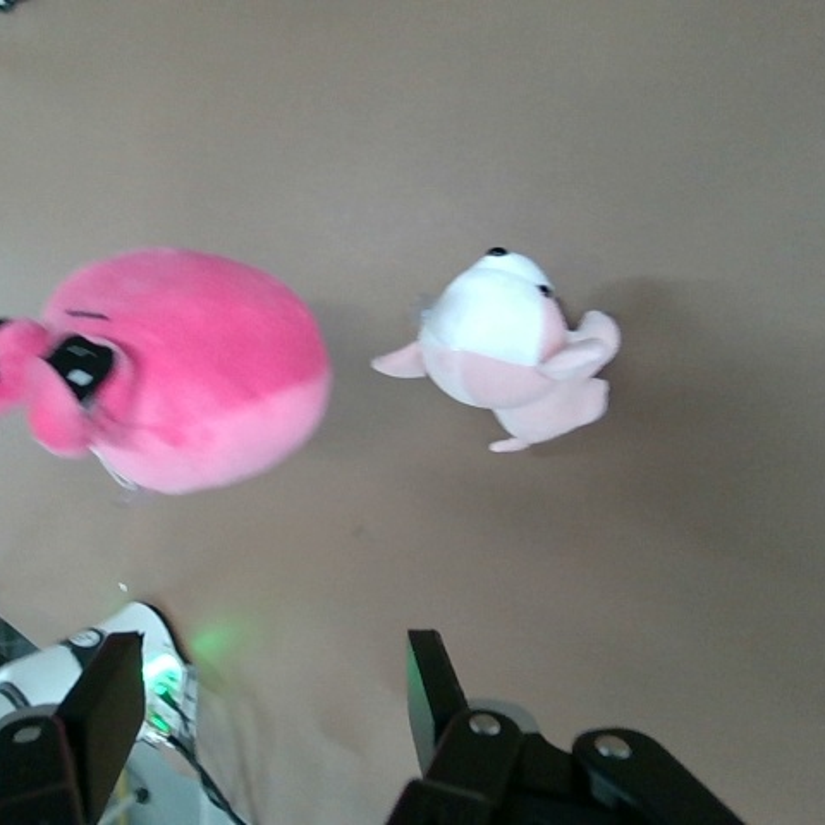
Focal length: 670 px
In this picture, how far from the camera is the pink toy at pixel x=497, y=348? Round it. Answer in a sentence.
Answer: The pink toy at pixel x=497, y=348 sits 45 centimetres from the camera.
Measure the sideways offset of the pink toy at pixel x=497, y=348 from the jaws. Round it. Answer in a sentence.
Answer: The TCP must translate sideways to align with the pink toy at pixel x=497, y=348, by 14 centimetres right.
Gripper frame: the pink toy at pixel x=497, y=348's up/down offset from the tool axis? Round it. Answer in a sentence.
Answer: From the hand camera's perspective, the pink toy at pixel x=497, y=348 is offset from the gripper centerline by 7 centimetres up.
